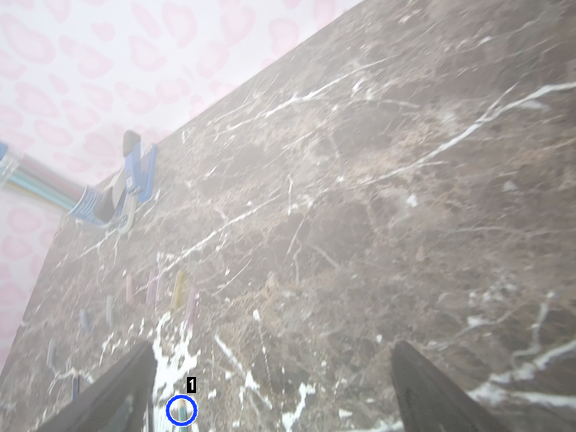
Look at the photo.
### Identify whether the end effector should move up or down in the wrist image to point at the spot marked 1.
down

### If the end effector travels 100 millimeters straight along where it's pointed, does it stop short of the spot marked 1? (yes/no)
no

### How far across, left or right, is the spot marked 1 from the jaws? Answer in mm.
left by 95 millimeters

